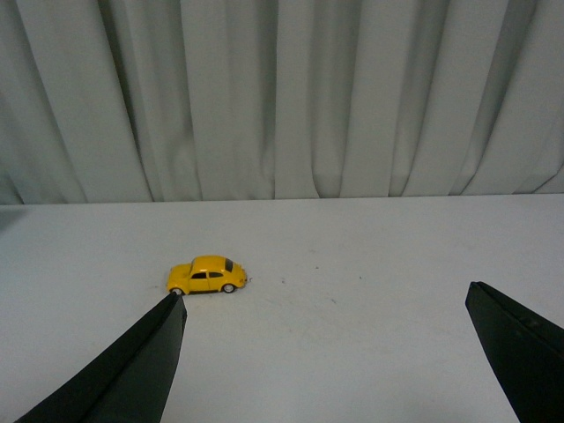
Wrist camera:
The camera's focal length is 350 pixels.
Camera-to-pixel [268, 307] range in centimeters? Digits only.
45.0
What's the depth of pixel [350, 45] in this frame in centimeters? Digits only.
53.1
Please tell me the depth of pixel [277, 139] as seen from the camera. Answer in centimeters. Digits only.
58.6
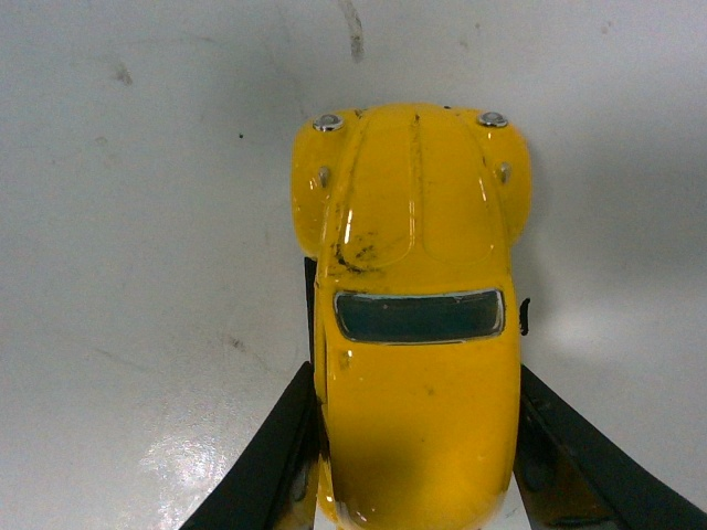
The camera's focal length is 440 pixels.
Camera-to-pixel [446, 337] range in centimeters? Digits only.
7.8
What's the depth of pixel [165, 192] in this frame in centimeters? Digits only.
10.3
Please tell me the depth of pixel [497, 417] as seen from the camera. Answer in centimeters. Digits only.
7.7
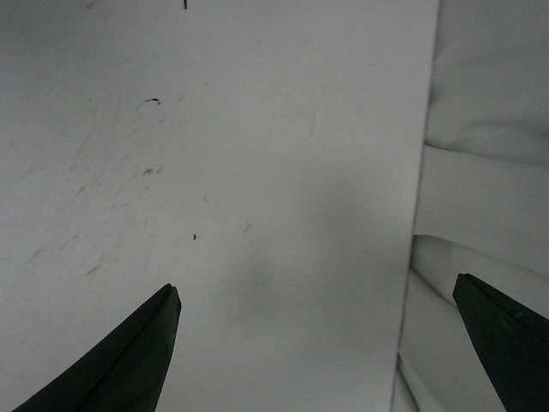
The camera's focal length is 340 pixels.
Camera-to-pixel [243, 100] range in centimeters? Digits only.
25.0
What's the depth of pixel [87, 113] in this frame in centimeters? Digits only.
21.1
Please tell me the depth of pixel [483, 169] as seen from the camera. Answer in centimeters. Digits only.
25.3
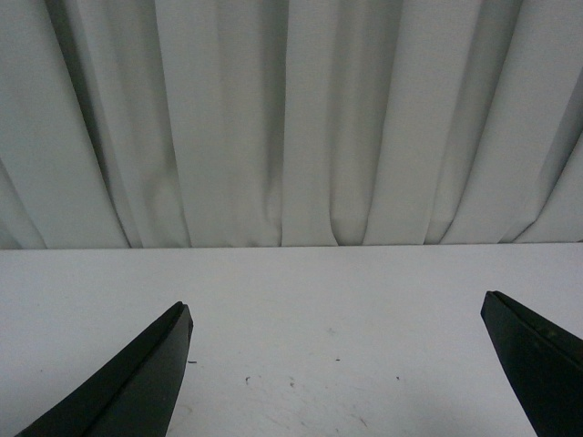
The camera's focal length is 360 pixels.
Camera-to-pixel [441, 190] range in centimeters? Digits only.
52.3
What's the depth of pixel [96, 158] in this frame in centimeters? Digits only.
49.4
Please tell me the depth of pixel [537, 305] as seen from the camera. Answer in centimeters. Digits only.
46.7
